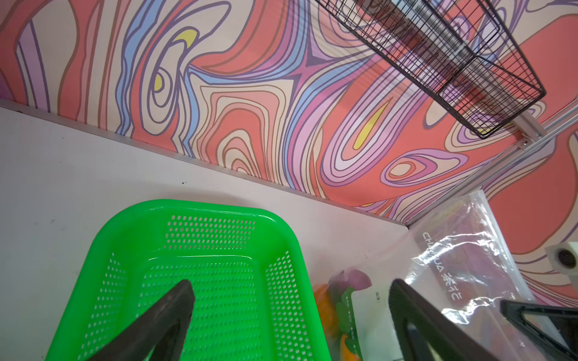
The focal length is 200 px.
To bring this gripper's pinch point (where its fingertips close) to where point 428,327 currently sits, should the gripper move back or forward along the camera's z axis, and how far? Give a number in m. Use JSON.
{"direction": "back", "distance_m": 0.026}

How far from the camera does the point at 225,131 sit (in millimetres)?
485

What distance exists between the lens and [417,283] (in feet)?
0.867

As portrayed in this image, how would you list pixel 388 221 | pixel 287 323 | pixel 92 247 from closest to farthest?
pixel 92 247, pixel 287 323, pixel 388 221

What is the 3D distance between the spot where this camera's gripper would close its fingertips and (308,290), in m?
0.252

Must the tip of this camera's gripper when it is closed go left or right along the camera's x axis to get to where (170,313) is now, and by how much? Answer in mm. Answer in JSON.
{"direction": "left", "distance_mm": 47}

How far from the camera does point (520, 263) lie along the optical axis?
0.554m

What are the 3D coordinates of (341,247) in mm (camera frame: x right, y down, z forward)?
(136, 176, 543)

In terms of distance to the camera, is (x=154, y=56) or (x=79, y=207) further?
(x=154, y=56)

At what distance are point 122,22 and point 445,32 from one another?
585 millimetres

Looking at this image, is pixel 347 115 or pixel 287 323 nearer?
pixel 287 323

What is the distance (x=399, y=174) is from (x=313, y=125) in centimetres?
35.3

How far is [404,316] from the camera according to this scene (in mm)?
82

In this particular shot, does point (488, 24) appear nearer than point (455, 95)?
Yes

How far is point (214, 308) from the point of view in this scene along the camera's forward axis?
30.9 cm

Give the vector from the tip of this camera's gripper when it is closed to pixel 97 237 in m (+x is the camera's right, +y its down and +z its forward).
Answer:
(-0.212, 0.011, 0.128)

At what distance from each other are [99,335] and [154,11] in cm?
43.0

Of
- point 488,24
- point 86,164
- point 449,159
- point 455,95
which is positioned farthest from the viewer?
point 449,159

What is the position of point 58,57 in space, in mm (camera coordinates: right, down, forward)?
(-407, -197, 354)

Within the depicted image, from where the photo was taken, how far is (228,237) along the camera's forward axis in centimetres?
35.0

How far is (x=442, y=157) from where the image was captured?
0.630 meters

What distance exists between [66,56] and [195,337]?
489 millimetres

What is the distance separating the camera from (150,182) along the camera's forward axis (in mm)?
401

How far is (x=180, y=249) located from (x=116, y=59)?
0.343 metres

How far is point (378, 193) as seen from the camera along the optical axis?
703mm

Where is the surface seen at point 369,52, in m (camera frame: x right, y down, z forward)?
(0.163, -0.242, 0.419)
